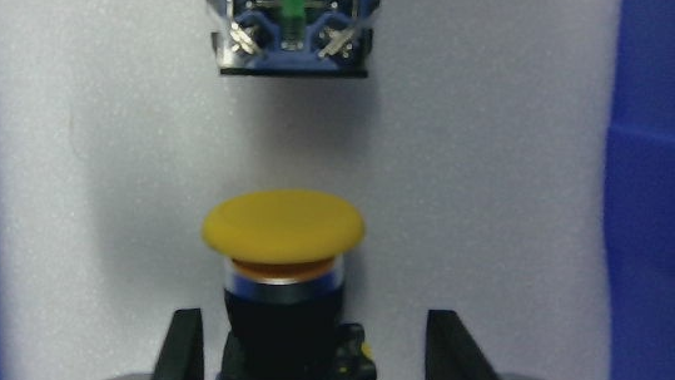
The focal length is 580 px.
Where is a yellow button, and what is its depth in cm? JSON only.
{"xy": [278, 226], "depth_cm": 13.3}
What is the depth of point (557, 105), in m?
0.155
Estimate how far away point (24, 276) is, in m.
0.163
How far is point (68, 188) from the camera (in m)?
0.160
